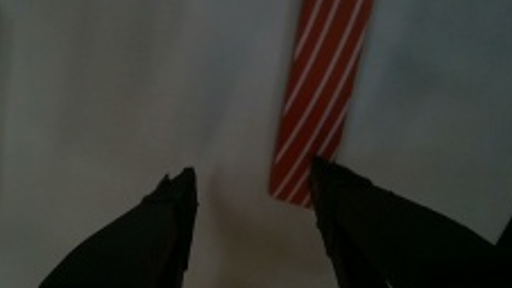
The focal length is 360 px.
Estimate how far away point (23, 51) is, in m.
0.158
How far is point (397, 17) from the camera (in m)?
0.138
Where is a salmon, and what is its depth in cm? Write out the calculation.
Position in the image: (320, 75)
Opposite edges: (289, 76), (351, 90)
Size in pixels = sqrt((351 - 289)^2 + (90 - 76)^2) = 64 px
True size: about 2.5 cm
Distance from the camera = focal length * true size / size in pixels = 360 * 2.5 / 64 = 14.1 cm
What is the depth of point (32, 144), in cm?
16.8
